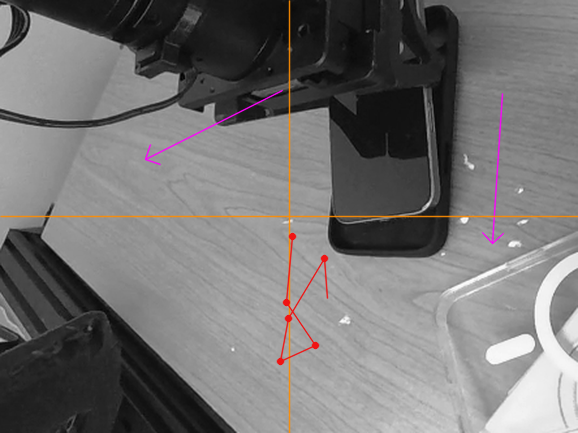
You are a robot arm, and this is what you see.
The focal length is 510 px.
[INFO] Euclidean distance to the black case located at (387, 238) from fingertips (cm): 19.5
